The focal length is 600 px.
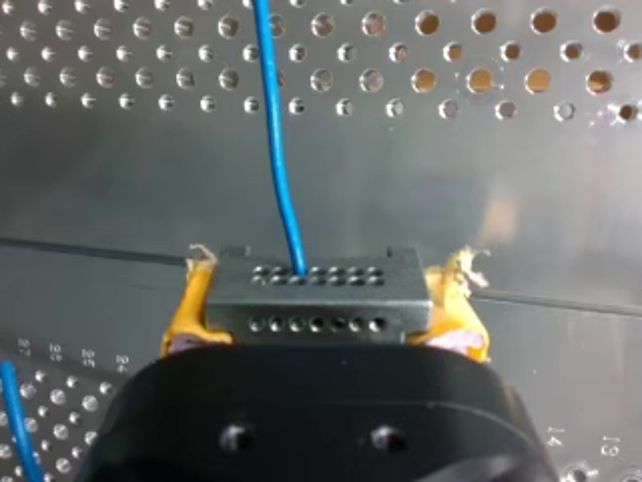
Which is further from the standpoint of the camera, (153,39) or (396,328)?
(153,39)

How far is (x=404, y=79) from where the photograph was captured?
231 millimetres

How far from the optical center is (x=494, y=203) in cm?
22.8

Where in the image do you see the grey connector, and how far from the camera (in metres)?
(313, 300), 0.110 metres

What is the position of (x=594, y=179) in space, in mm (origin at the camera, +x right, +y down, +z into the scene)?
(97, -22, 216)

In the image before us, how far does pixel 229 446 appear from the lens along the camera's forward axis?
0.239 feet

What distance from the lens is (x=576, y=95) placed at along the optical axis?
21.3 cm

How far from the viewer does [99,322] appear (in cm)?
29.7

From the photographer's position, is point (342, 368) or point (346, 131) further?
point (346, 131)

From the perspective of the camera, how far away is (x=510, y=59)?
8.59 inches

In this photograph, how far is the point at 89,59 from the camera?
0.275 metres

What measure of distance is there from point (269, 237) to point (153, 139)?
0.069 metres

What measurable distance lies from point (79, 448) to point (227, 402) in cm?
28.0

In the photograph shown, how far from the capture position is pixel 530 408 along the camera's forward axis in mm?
237

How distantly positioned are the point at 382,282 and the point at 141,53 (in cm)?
19.3

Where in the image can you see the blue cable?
[279, 131]

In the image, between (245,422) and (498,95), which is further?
(498,95)

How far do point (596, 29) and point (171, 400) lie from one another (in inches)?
7.68

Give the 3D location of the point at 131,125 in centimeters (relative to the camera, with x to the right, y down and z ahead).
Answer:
(-8.5, -5.1, 27.1)
